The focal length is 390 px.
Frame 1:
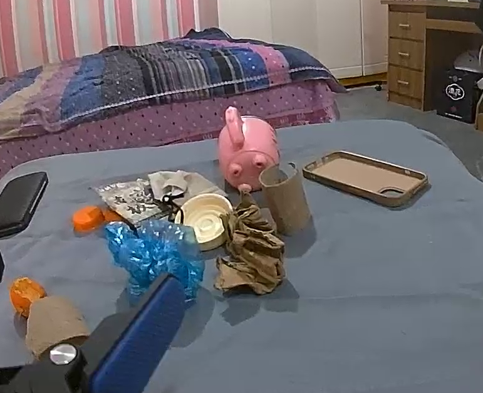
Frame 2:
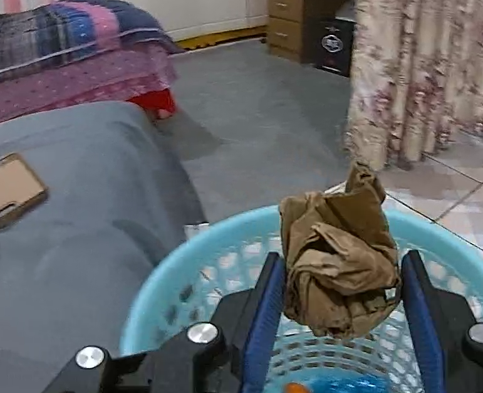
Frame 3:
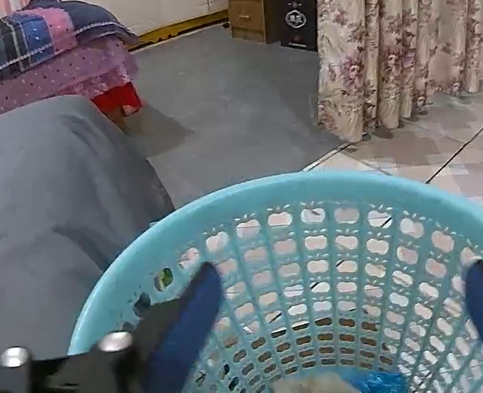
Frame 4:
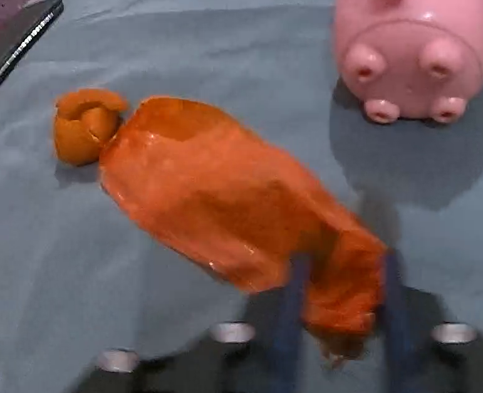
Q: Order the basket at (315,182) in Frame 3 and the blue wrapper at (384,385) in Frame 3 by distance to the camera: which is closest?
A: The basket
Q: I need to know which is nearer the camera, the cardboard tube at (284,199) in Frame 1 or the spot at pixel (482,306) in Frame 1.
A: The spot at pixel (482,306) in Frame 1
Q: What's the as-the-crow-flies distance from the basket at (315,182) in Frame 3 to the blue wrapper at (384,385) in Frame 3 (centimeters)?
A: 19.7cm
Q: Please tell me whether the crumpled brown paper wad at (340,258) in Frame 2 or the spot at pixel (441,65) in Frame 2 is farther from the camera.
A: The spot at pixel (441,65) in Frame 2
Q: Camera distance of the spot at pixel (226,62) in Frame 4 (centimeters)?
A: 21.2cm
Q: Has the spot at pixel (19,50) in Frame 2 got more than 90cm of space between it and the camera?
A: Yes
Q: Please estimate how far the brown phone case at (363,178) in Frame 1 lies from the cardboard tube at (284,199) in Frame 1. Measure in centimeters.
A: 13.9cm
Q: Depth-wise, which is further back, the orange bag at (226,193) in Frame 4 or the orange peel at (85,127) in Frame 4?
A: The orange peel
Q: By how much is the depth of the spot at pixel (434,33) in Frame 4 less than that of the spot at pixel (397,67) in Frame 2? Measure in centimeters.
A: 85.5cm
